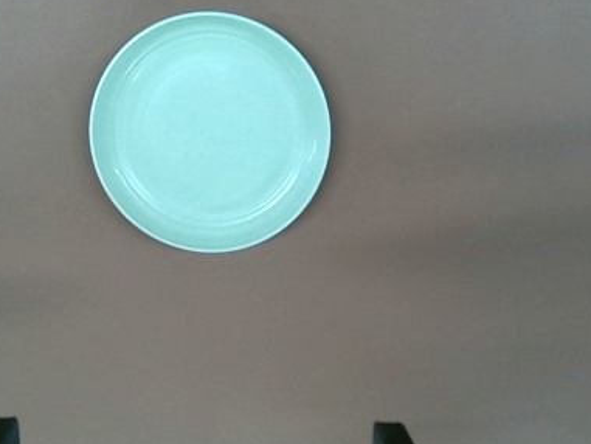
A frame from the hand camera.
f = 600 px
the point at <363, 409> depth value	60 centimetres
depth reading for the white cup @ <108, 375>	Not visible
the green plate @ <208, 132> z-depth	51 centimetres
the point at <307, 208> z distance from camera	54 centimetres
